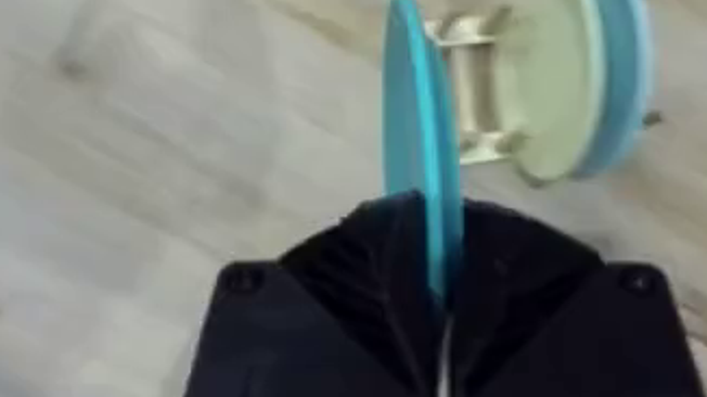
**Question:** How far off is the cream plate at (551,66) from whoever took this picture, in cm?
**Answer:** 39 cm.

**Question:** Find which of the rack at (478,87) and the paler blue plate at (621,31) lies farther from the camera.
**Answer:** The rack.

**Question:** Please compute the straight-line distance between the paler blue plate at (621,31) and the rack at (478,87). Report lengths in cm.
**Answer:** 11 cm.

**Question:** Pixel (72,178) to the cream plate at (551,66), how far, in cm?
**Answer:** 26 cm.

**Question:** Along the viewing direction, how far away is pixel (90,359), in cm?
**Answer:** 43 cm.

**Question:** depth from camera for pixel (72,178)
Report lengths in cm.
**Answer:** 44 cm.

